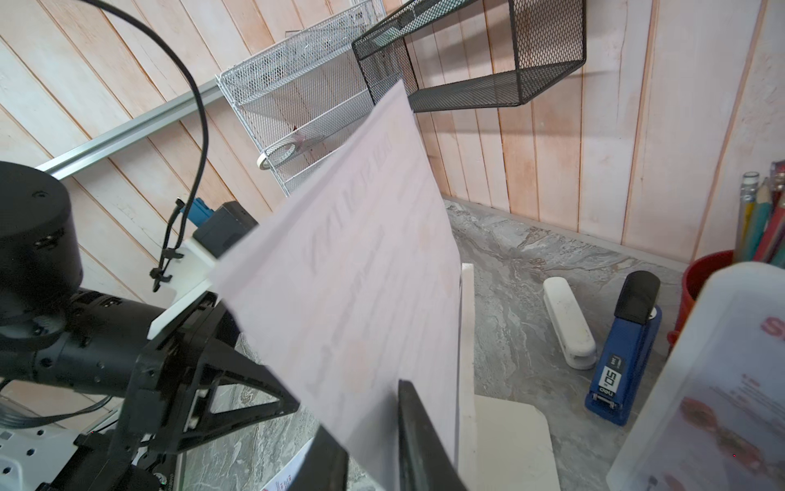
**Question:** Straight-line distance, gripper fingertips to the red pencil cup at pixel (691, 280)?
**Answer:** Roughly 0.310 m.

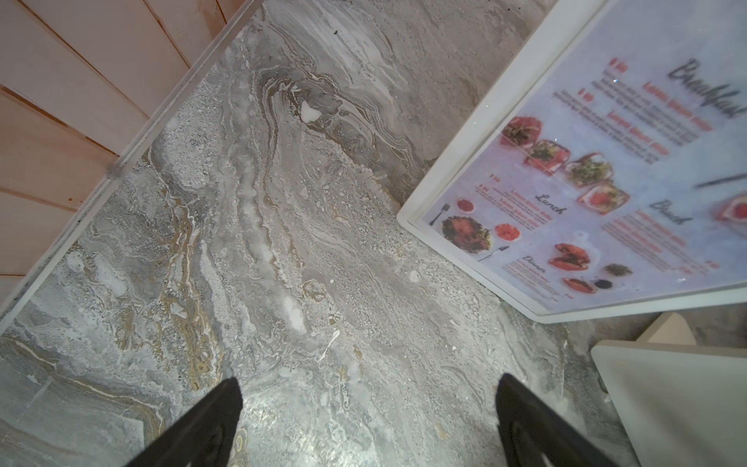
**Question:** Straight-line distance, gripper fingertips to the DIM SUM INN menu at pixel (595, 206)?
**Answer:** Roughly 0.145 m.

